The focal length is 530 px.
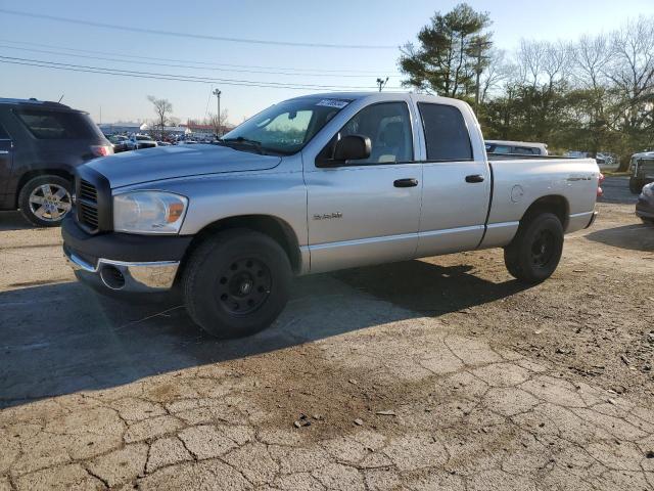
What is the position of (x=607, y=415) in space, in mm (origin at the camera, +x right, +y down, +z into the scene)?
(1679, 1018, 3197)

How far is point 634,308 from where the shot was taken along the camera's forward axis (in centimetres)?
526

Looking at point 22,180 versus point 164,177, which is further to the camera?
point 22,180

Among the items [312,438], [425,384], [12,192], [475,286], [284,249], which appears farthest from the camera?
[12,192]

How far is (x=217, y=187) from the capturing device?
12.3 feet

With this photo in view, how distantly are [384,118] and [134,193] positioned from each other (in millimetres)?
2303

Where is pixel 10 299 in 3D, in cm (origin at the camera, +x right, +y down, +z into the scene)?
(-283, 48, 479)

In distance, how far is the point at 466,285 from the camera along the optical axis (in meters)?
5.88

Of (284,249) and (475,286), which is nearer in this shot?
(284,249)

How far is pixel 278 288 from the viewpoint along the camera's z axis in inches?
163

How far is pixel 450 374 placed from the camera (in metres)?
3.66

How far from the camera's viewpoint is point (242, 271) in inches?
157

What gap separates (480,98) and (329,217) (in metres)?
43.4

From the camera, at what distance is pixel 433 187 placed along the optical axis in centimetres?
488

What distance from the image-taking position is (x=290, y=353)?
3902 millimetres

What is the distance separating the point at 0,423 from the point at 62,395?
1.23 ft

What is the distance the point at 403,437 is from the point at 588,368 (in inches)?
69.7

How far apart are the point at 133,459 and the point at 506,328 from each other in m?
3.23

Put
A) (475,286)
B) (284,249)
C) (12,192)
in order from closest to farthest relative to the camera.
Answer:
(284,249) → (475,286) → (12,192)

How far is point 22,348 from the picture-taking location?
378 centimetres

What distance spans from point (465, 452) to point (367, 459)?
1.72 feet

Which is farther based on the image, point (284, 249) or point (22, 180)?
point (22, 180)

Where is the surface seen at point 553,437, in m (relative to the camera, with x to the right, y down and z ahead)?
(1.24, 1.05, 2.94)
